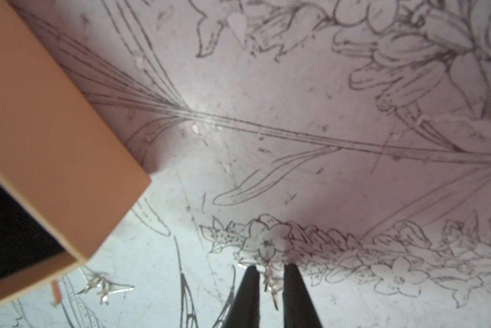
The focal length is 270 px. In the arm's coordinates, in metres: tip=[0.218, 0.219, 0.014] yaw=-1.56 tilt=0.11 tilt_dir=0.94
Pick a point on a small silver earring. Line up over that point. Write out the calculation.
Small silver earring: pixel (269, 281)
Going straight down, the gripper lands at: (274, 260)
Error right in the image ~ -0.002 m
Error up in the image ~ -0.011 m
Image right, in the arm's axes = (cos(yaw), sin(yaw)) = (cos(-1.56), sin(-1.56)) = (0.011, -1.000)
Image up, in the arm's axes = (-sin(yaw), cos(yaw)) = (1.000, 0.011)
Move = error right * image right + error up * image up = -0.002 * (0.011, -1.000) + (-0.011) * (1.000, 0.011) = (-0.011, 0.002) m
Goal = tip + move = (0.218, 0.219) + (-0.011, 0.002) = (0.207, 0.221) m
Length of the move = sqrt((-0.011)**2 + 0.002**2) = 0.011 m
Already lined up (within 0.02 m)? 0.011 < 0.02, so yes
